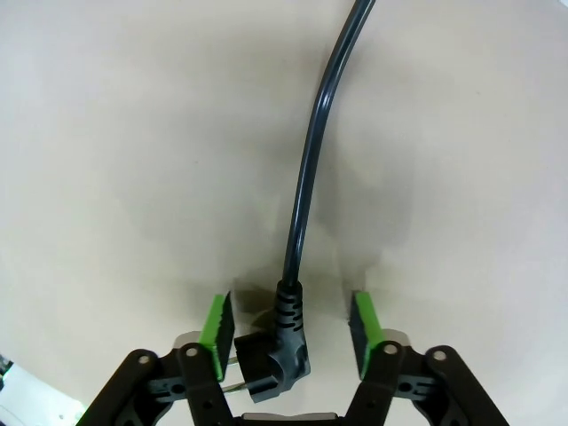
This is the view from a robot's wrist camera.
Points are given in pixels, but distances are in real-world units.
Q1. How long would a straight line from pixel (x=484, y=281) to pixel (x=76, y=42) be? No need to be exact.
A1. ~24 cm

Q2. Pixel (x=484, y=281) or pixel (x=350, y=43), which one's closer?
A2. pixel (x=350, y=43)

Q3. What's the depth to pixel (x=386, y=391)? No need to be exact.
A3. ~8 cm

Q4. quick check: pixel (x=359, y=98) or pixel (x=53, y=414) closer to cam?
A4. pixel (x=359, y=98)

Q5. Camera distance of pixel (x=76, y=42)? No need to be exact.
A5. ~12 cm

Q6. What's the depth of pixel (x=122, y=106) in this frame? No need to be exact.
A6. ~13 cm

